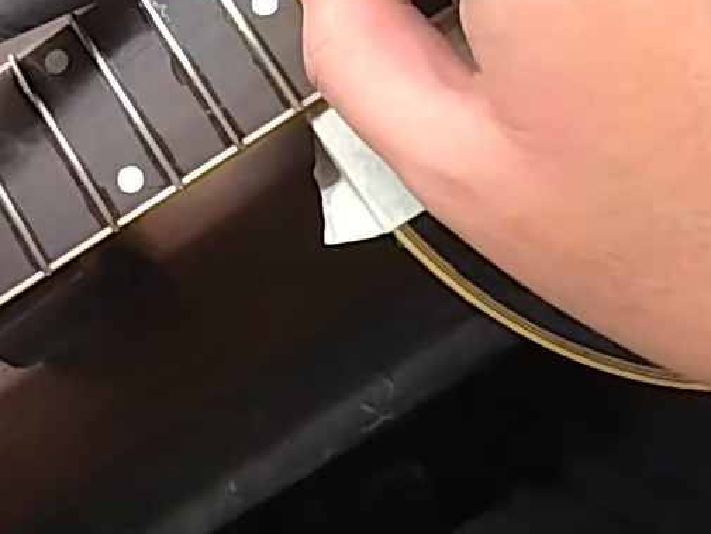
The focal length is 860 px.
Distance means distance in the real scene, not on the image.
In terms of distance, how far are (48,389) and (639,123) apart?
25.2 cm

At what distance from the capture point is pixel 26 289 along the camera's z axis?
209 millimetres

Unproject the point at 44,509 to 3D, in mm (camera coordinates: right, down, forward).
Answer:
(-120, 92, 332)

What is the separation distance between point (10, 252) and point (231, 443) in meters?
0.15

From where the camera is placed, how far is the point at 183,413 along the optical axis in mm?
331

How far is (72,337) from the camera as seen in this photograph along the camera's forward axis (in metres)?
0.31

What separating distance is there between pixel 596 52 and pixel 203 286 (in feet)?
0.70

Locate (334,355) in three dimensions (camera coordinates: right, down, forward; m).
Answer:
(-0.009, 0.031, 0.330)

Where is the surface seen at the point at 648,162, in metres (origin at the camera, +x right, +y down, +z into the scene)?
(0.042, -0.016, 0.134)

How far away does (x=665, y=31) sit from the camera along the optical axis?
0.409ft

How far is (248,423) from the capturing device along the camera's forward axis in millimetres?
335

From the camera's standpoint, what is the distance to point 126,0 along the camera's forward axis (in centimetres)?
20.7

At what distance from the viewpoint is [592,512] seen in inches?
16.62

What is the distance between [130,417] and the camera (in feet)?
1.07

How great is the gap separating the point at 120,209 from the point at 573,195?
11.3 centimetres

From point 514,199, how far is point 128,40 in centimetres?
11.1

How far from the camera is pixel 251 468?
339 mm
